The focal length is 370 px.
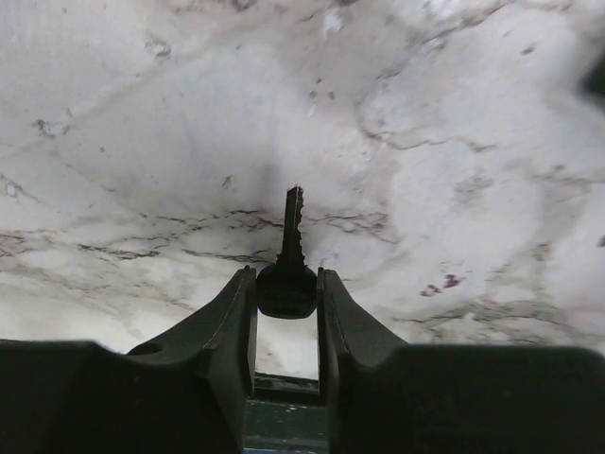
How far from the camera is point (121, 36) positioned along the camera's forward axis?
0.108 meters

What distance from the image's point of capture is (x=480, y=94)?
0.429 ft

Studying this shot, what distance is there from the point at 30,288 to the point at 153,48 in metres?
0.117

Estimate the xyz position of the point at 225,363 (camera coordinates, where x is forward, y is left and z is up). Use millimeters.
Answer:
(79, 17, -28)

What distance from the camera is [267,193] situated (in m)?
0.144

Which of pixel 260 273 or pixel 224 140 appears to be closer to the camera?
pixel 224 140

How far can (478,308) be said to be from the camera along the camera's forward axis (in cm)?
20.1

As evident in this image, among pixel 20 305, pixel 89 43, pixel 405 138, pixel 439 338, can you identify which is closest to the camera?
pixel 89 43

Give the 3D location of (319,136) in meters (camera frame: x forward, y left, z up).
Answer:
(0.133, -0.005, 0.034)

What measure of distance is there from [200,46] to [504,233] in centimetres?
14.9

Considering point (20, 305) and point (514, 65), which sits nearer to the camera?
point (514, 65)

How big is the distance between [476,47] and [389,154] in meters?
0.044

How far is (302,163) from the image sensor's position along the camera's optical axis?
0.454 feet

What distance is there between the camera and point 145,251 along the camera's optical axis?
0.502 feet

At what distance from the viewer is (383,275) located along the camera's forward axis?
6.98 inches

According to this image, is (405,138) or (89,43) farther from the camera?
(405,138)

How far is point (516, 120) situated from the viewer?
13.8 cm

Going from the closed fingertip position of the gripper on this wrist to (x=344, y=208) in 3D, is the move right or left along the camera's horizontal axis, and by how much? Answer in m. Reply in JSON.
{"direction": "right", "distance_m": 0.023}

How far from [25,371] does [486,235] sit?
0.576ft

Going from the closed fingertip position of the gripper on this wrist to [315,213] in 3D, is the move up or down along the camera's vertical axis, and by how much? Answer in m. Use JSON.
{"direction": "up", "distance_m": 0.026}

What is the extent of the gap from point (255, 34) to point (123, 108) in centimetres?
4.9

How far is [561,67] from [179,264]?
0.538 ft

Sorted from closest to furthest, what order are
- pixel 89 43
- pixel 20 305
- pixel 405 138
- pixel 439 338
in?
pixel 89 43, pixel 405 138, pixel 20 305, pixel 439 338

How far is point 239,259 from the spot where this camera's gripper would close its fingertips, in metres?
0.026

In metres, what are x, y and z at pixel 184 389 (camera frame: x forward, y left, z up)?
(0.053, 0.017, -0.023)

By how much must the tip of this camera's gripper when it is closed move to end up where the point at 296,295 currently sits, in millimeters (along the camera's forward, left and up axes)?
(2, -3, -7)

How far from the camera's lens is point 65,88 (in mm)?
114
